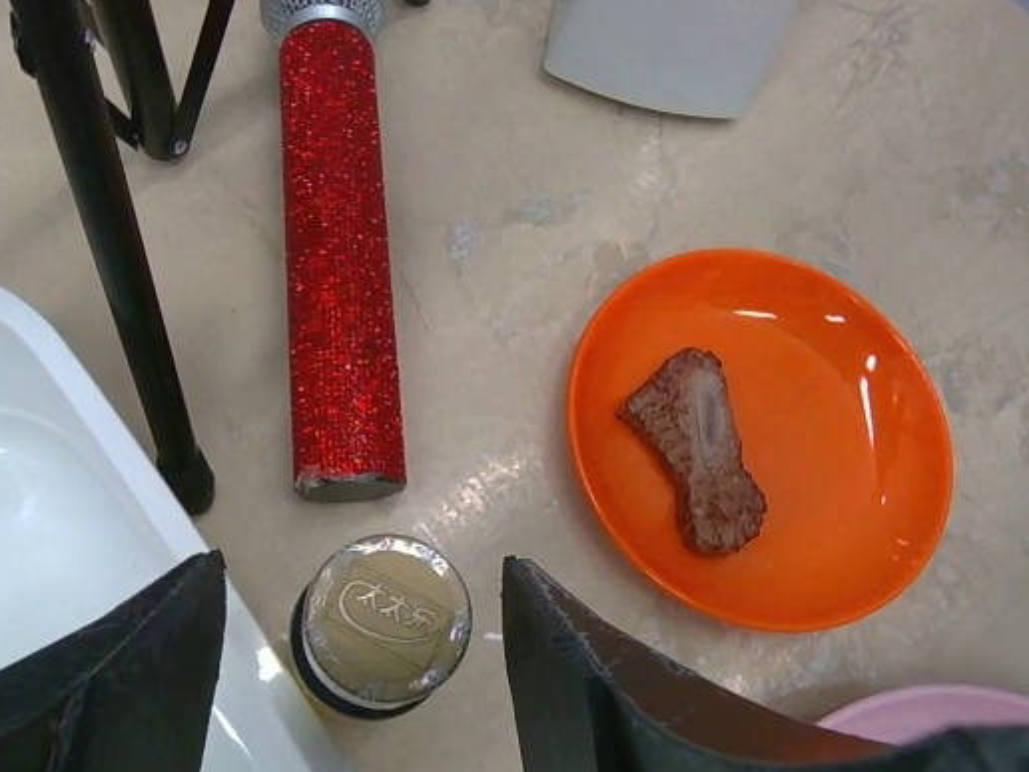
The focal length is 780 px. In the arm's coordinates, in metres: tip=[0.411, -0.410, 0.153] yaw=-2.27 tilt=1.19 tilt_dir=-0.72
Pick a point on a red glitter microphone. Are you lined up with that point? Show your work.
Red glitter microphone: at (322, 6)
Spot straight below the gripper: (360, 575)
Error right in the picture ≈ -0.019 m
Error up in the picture ≈ 0.234 m
Picture right, in the arm's axes = (cos(yaw), sin(yaw)) = (cos(-2.27), sin(-2.27)) = (-0.644, -0.765)
Picture up, in the arm's axes = (-sin(yaw), cos(yaw)) = (0.765, -0.644)
Move = error right × picture right + error up × picture up = -0.019 × (-0.644, -0.765) + 0.234 × (0.765, -0.644) = (0.191, -0.136) m
Goal = tip + move = (0.411, -0.410) + (0.191, -0.136) = (0.602, -0.546) m
Distance to move = √(0.191² + (-0.136)²) = 0.234 m
Lined up (within 0.02 m)? 0.234 ≥ 0.02, so no
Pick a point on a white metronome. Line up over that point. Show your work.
White metronome: at (663, 36)
Spot straight below the gripper: (360, 575)
Error right in the picture ≈ 0.119 m
Error up in the picture ≈ 0.237 m
Picture right, in the arm's axes = (cos(yaw), sin(yaw)) = (cos(-2.27), sin(-2.27)) = (-0.644, -0.765)
Picture up, in the arm's axes = (-sin(yaw), cos(yaw)) = (0.765, -0.644)
Move = error right × picture right + error up × picture up = 0.119 × (-0.644, -0.765) + 0.237 × (0.765, -0.644) = (0.105, -0.244) m
Goal = tip + move = (0.411, -0.410) + (0.105, -0.244) = (0.516, -0.654) m
Distance to move = √(0.105² + (-0.244)²) = 0.266 m
Lined up to begin with (within 0.02 m)? 0.266 ≥ 0.02, so no
